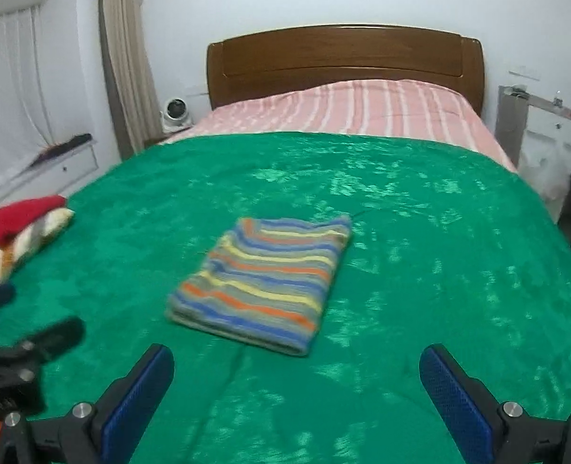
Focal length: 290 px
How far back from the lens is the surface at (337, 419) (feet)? About 0.7ft.
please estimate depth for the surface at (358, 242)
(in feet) The depth is 1.5ft.
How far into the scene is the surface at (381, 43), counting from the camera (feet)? Roughly 4.5ft from the viewpoint.
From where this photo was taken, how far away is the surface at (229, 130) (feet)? Around 4.3ft.
